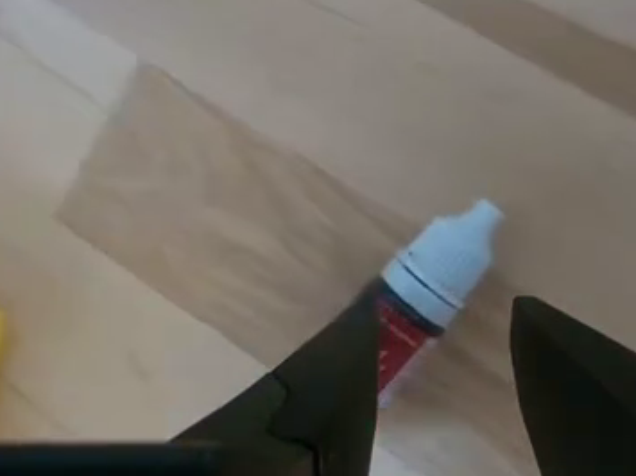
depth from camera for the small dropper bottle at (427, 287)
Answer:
Roughly 0.116 m from the viewpoint.
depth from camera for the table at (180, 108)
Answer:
Roughly 0.147 m from the viewpoint.
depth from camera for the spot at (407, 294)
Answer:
Roughly 0.117 m from the viewpoint.
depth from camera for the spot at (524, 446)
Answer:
Roughly 0.122 m from the viewpoint.
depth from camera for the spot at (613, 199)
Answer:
Roughly 0.117 m from the viewpoint.
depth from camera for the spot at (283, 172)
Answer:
Roughly 0.139 m from the viewpoint.
